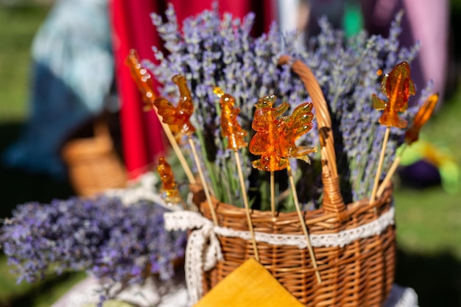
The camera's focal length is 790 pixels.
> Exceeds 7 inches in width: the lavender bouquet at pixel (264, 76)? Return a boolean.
True
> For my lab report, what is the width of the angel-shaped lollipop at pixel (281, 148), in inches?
Close to 2.6 inches.
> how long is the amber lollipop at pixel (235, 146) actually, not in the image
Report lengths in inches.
Approximately 7.7 inches.
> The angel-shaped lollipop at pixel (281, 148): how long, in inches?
It's 8.1 inches long.
